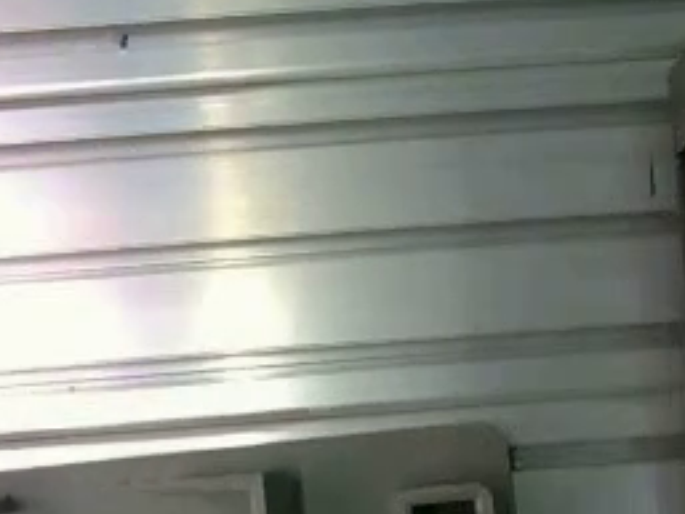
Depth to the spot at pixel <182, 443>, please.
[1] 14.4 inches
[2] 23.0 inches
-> 1
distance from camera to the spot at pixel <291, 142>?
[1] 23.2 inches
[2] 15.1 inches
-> 2
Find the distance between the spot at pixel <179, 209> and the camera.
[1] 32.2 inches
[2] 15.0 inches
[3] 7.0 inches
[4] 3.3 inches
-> 2
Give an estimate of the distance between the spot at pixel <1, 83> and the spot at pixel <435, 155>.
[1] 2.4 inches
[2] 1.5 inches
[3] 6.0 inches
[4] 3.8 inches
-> 3
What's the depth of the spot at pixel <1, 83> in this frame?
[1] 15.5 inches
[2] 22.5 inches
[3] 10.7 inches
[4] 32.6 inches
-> 1
